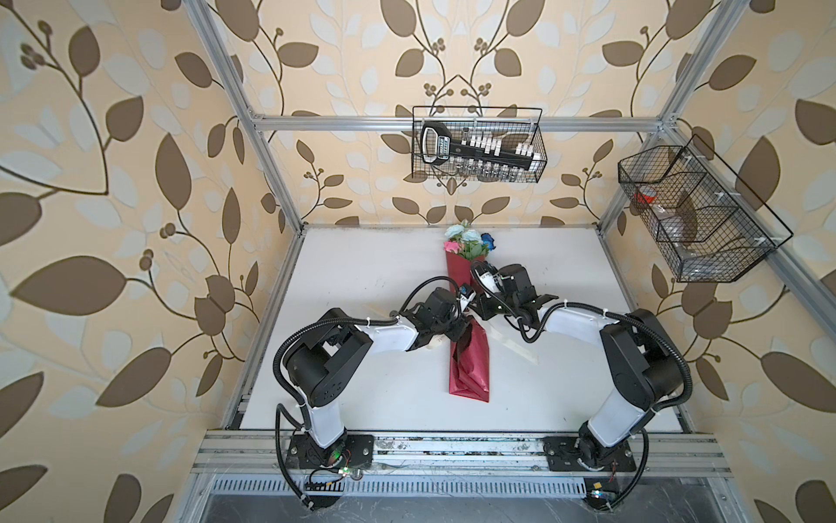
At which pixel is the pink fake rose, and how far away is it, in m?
(451, 246), 1.092 m
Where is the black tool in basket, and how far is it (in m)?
(438, 147), 0.879 m
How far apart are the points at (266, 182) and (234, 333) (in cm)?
49.6
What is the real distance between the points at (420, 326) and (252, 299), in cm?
59.4
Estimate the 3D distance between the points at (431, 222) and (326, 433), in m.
0.84
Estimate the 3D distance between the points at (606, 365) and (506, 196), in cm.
75.7
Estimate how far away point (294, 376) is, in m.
0.49
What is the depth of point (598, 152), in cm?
102.1
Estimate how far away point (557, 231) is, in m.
1.22
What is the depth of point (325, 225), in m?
1.26
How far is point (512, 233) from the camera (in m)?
1.22
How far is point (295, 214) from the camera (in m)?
1.22
